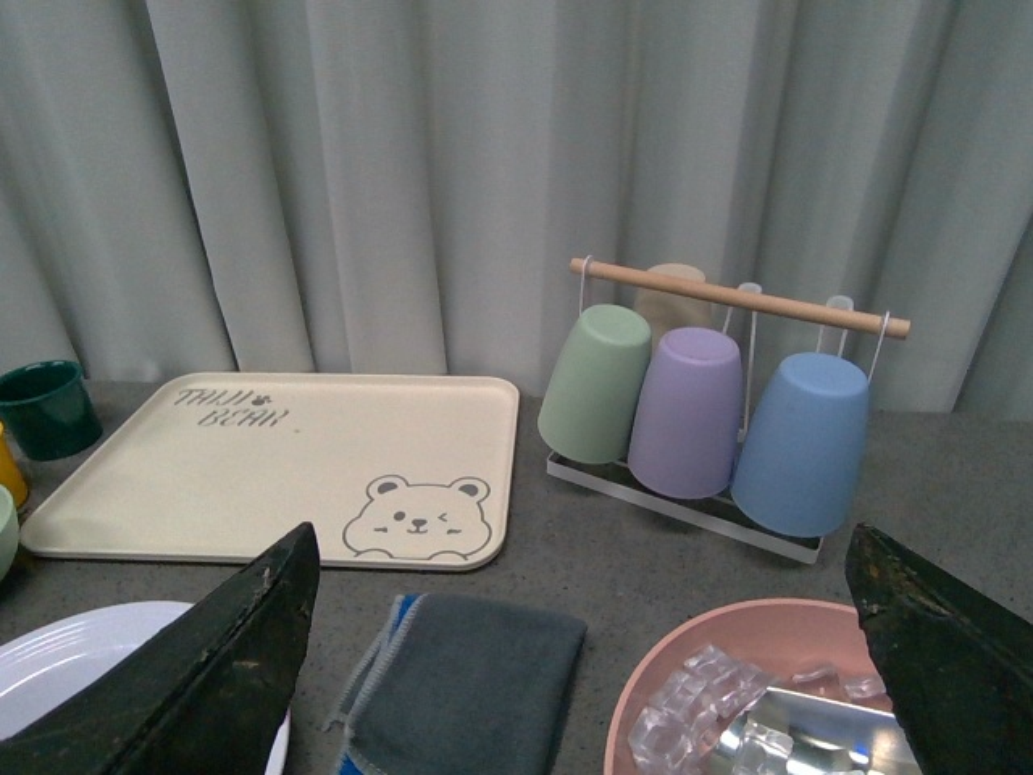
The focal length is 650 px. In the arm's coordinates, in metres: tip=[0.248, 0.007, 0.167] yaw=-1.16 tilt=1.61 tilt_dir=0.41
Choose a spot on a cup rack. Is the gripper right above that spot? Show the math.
Cup rack: at (694, 514)
Going straight down, the gripper lands: below the image
Error right in the image ~ 0.125 m
Error up in the image ~ 0.326 m
Image right, in the arm's axes = (cos(yaw), sin(yaw)) = (cos(-1.16), sin(-1.16)) = (0.399, -0.917)
Image up, in the arm's axes = (-sin(yaw), cos(yaw)) = (0.917, 0.399)
Move = error right * image right + error up * image up = 0.125 * (0.399, -0.917) + 0.326 * (0.917, 0.399) = (0.349, 0.015) m
Goal = tip + move = (0.248, 0.007) + (0.349, 0.015) = (0.597, 0.022) m
Distance to move = sqrt(0.349**2 + 0.015**2) = 0.349 m
Lined up (within 0.02 m)? 0.349 >= 0.02, so no
